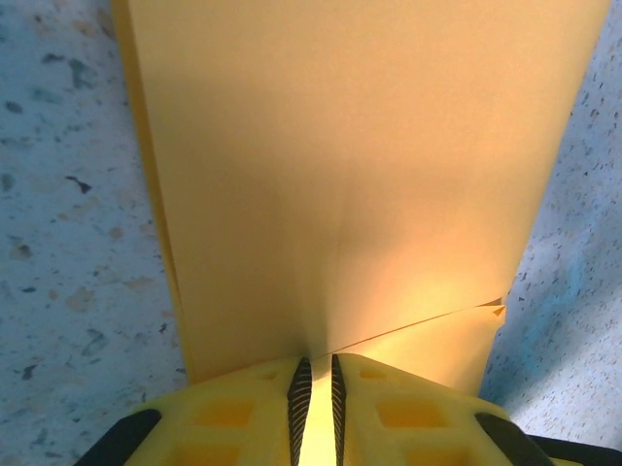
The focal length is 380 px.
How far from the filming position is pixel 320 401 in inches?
3.94

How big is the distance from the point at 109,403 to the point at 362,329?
0.190 ft

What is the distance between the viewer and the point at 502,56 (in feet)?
0.28

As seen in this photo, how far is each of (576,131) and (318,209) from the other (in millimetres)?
94

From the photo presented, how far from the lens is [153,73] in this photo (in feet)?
0.18

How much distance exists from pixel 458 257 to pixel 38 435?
10.1 cm

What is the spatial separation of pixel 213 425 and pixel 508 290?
0.11m

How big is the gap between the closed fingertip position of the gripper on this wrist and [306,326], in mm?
14

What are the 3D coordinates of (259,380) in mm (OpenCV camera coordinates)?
(-10, 29, 73)

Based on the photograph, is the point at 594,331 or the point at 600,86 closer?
the point at 600,86

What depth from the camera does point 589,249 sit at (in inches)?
5.97

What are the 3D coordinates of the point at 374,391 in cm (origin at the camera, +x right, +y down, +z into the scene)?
(1.2, 2.9, 6.9)

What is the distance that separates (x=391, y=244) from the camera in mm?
89

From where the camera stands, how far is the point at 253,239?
0.07m

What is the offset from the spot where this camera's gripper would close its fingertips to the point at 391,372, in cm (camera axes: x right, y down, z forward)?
(1.5, -0.6, -1.6)

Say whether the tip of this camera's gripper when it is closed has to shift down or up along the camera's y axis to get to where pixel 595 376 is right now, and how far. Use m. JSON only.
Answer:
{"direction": "down", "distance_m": 0.049}

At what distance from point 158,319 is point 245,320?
0.02 metres

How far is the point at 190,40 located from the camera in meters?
0.05

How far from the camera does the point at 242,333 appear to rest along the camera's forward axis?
78 millimetres

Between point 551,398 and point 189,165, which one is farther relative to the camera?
point 551,398

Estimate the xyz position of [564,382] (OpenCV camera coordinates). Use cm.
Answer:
(13.1, 7.8, 19.4)

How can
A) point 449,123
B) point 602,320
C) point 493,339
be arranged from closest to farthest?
point 449,123, point 493,339, point 602,320

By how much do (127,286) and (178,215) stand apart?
15 millimetres

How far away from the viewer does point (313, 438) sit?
105mm

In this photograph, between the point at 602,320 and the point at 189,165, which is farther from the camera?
the point at 602,320

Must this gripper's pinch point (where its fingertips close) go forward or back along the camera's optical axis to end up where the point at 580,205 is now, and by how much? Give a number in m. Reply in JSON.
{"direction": "forward", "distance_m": 0.041}

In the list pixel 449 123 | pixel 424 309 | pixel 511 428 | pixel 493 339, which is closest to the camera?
pixel 511 428
